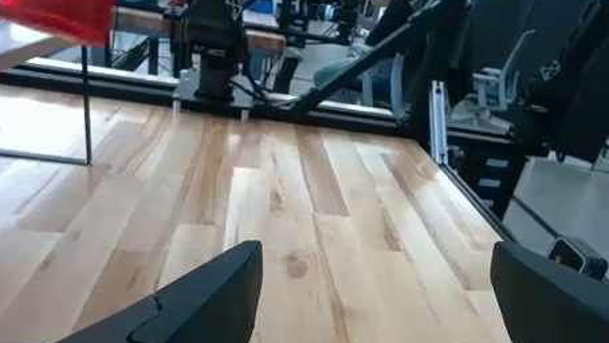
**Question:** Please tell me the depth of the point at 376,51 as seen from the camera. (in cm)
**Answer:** 72.1

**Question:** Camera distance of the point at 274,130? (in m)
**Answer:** 0.714

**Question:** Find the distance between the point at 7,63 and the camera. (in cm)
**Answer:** 32.8

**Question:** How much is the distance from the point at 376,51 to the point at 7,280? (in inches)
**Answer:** 23.1

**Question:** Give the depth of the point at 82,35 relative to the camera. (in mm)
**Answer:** 274

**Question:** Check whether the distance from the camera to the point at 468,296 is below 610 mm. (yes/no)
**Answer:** yes

